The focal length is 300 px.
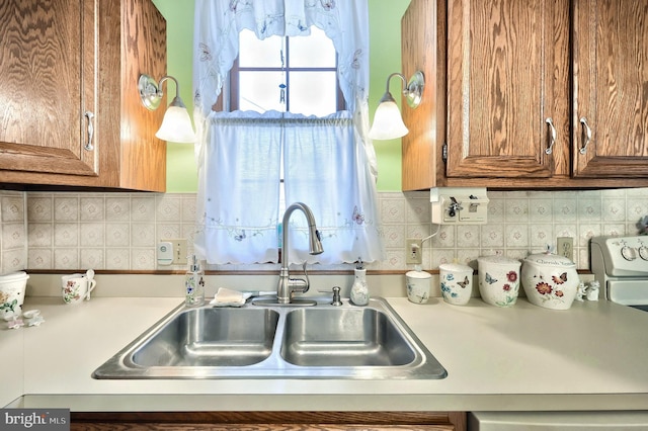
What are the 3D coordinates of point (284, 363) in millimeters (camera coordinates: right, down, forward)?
(-101, 374, 764)

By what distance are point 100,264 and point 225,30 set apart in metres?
1.14

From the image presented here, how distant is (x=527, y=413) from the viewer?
669 millimetres

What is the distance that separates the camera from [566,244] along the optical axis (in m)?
1.35

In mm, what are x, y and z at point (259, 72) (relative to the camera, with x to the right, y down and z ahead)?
(-301, -672, 1419)

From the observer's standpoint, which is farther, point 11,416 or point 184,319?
point 184,319

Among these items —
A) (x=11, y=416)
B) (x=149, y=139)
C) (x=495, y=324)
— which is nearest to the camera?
(x=11, y=416)

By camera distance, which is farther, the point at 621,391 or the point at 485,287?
the point at 485,287

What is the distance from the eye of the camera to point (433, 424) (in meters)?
0.67

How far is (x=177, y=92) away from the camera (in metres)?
1.21

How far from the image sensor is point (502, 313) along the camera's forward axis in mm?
1140

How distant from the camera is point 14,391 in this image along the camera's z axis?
64cm

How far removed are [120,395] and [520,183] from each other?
1.26 meters

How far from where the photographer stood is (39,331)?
95cm

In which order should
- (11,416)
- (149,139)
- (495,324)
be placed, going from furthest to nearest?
(149,139) > (495,324) > (11,416)

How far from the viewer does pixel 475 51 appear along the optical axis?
3.27 feet

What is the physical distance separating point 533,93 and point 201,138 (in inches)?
49.3

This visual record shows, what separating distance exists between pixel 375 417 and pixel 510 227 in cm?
108

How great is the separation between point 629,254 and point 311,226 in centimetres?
135

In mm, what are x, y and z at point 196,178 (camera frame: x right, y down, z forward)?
(-571, -166, 1360)

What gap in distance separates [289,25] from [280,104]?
0.31 metres

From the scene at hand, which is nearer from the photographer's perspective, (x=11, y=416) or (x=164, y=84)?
(x=11, y=416)

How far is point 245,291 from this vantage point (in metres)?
1.33
